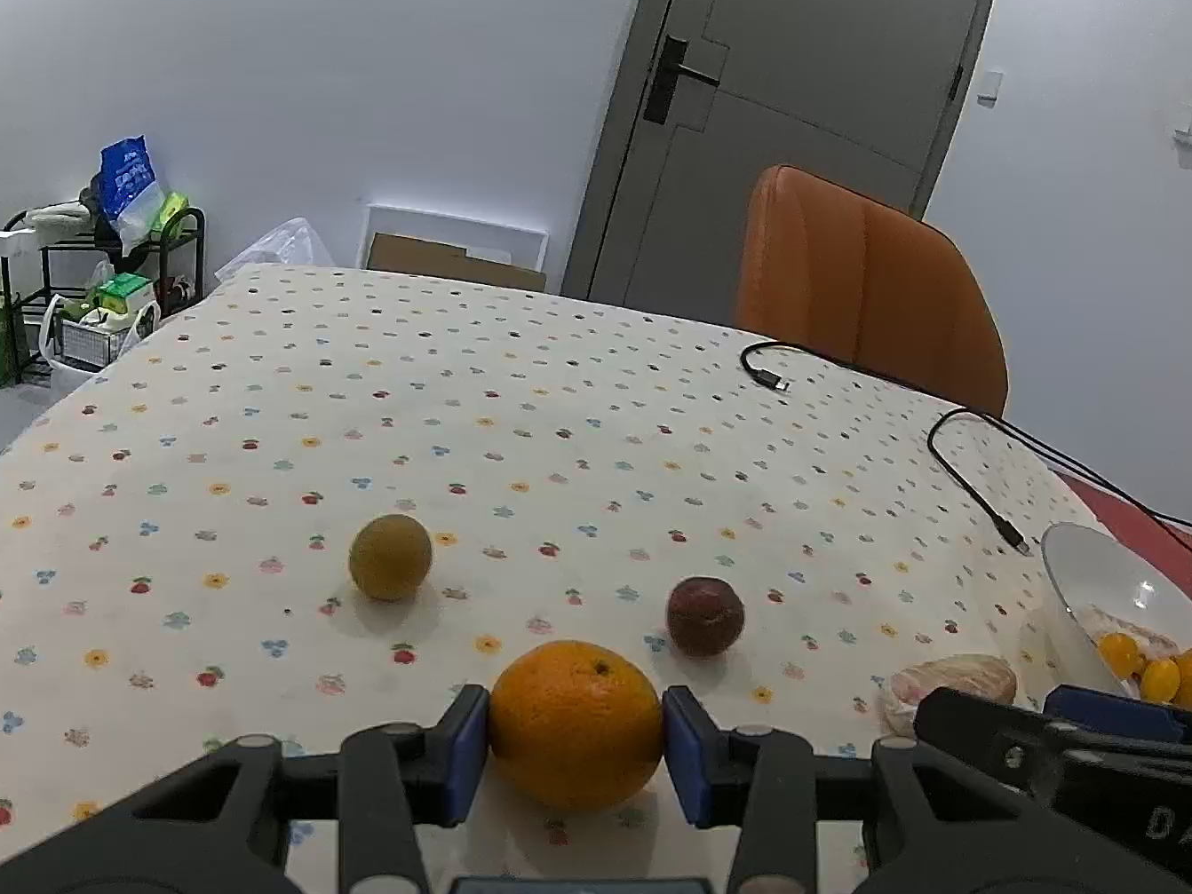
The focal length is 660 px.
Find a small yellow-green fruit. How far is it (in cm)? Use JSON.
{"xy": [391, 554], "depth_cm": 19.1}
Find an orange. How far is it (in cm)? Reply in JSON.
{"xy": [574, 714], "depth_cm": 13.3}
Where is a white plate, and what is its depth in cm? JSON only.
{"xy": [1086, 565], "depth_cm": 29.9}
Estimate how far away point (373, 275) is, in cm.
44.0
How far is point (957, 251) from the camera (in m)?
0.697
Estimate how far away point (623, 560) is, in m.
0.245
